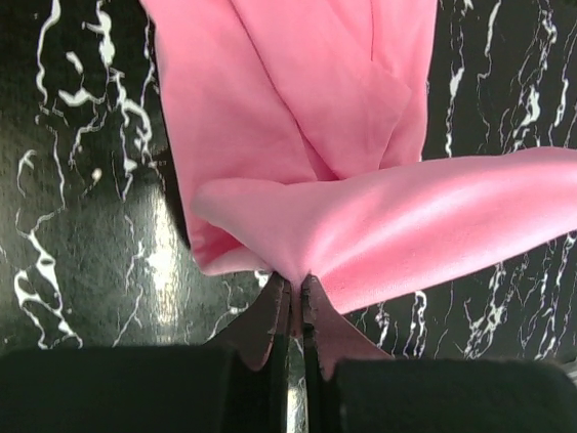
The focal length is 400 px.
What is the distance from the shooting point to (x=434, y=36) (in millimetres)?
356

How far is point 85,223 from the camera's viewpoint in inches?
10.53

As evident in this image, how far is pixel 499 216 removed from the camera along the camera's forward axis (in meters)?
0.192

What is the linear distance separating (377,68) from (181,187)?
0.178 m

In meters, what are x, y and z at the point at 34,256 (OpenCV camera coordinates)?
(-0.163, 0.026, 0.259)

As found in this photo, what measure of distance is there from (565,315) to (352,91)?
1.687 ft

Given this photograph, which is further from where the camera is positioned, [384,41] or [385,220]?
[384,41]

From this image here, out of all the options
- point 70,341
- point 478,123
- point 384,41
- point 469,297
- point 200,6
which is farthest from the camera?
point 469,297

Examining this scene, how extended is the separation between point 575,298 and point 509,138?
1.033ft

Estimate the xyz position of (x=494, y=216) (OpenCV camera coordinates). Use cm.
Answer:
(10.1, 0.0, 19.1)

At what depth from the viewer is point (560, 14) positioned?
421 mm

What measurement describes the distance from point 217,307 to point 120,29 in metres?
0.207

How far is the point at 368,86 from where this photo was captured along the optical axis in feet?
1.029

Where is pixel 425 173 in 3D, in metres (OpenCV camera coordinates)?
(0.065, -0.020, 0.186)

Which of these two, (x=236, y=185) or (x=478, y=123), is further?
(x=478, y=123)

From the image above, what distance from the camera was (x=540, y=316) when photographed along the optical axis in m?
0.541

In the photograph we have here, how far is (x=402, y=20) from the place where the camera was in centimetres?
31.8

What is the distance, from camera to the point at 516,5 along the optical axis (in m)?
0.391

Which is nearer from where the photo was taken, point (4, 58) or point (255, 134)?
point (4, 58)

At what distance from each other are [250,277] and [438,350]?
0.268 meters

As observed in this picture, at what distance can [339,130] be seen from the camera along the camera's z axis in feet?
1.005

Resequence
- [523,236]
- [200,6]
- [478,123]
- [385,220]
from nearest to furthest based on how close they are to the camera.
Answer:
[385,220]
[523,236]
[200,6]
[478,123]

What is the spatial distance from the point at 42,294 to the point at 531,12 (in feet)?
1.653
